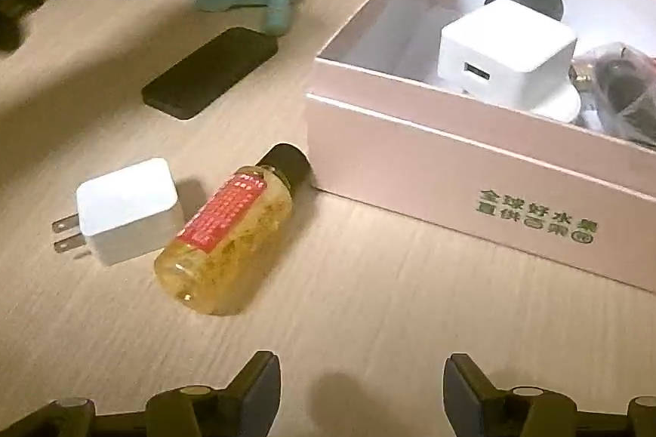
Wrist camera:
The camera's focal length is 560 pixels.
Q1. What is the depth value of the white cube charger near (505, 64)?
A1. about 8.4 in

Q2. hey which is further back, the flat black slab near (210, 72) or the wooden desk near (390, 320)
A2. the flat black slab

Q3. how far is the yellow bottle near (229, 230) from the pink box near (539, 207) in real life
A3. about 4.6 in

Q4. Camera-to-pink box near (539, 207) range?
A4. about 8.2 in

